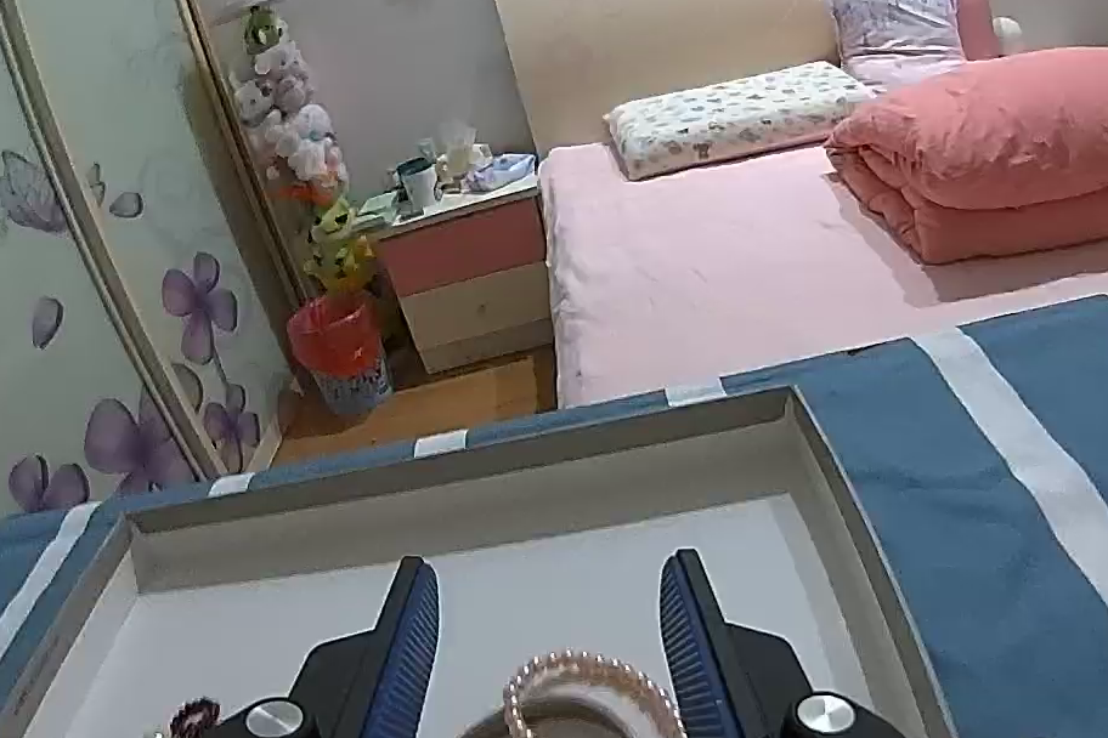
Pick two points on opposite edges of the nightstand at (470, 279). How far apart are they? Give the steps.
Actual span ≈ 46.6 cm
Edge pixels: (449, 193), (490, 357)
Span in pixels = √((490 − 449)² + (357 − 193)²) = 169 px
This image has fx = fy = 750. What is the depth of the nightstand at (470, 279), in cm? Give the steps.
Distance from the camera = focal length × actual span ÷ span in pixels = 750 × 46.6 ÷ 169 = 206.8 cm
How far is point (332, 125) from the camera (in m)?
2.10
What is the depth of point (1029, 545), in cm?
22.1
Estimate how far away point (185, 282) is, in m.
1.71
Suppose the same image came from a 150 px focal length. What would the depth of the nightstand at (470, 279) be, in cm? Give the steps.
Distance from the camera = focal length × actual span ÷ span in pixels = 150 × 46.6 ÷ 169 = 41.4 cm
